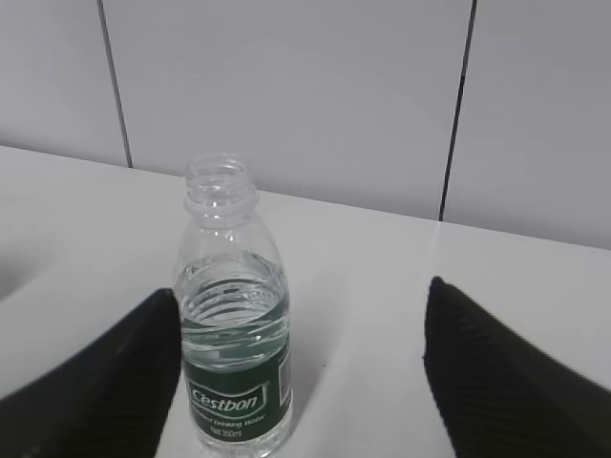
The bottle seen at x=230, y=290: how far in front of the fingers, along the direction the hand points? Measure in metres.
0.088 metres
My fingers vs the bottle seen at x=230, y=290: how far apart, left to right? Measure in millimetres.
Left 33 millimetres
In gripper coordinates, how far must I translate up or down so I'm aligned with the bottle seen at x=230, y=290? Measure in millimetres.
Down 53 millimetres
